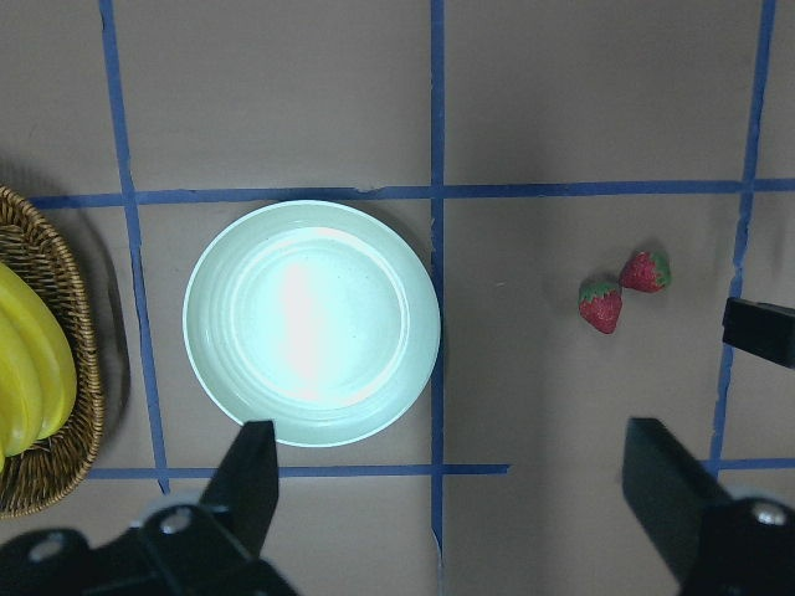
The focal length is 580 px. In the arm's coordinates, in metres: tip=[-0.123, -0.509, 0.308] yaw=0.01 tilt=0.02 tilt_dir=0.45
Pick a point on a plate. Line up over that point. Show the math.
Plate: at (311, 311)
Spot straight below the gripper: (425, 271)
Offset right in the image ≈ -0.090 m
Offset up in the image ≈ -0.033 m
Image right, in the arm's axes = (cos(yaw), sin(yaw)) = (cos(0.01), sin(0.01)) = (1.000, 0.010)
Image up, in the arm's axes = (-sin(yaw), cos(yaw)) = (-0.010, 1.000)
Move = offset right * image right + offset up * image up = -0.090 * (1.000, 0.010) + (-0.033) * (-0.010, 1.000) = (-0.090, -0.034) m
Goal = tip + move = (-0.123, -0.509) + (-0.090, -0.034) = (-0.213, -0.543) m
Distance to move = sqrt((-0.090)^2 + (-0.034)^2) = 0.096 m
Lined up to begin with (within 0.02 m)? 0.096 >= 0.02, so no
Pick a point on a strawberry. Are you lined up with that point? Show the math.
Strawberry: at (600, 297)
Spot straight below the gripper: (425, 271)
Offset right in the image ≈ 0.133 m
Offset up in the image ≈ -0.021 m
Image right, in the arm's axes = (cos(yaw), sin(yaw)) = (cos(0.01), sin(0.01)) = (1.000, 0.010)
Image up, in the arm's axes = (-sin(yaw), cos(yaw)) = (-0.010, 1.000)
Move = offset right * image right + offset up * image up = 0.133 * (1.000, 0.010) + (-0.021) * (-0.010, 1.000) = (0.133, -0.020) m
Goal = tip + move = (-0.123, -0.509) + (0.133, -0.020) = (0.010, -0.529) m
Distance to move = sqrt(0.133^2 + (-0.020)^2) = 0.134 m
Lined up (within 0.02 m)? 0.134 >= 0.02, so no
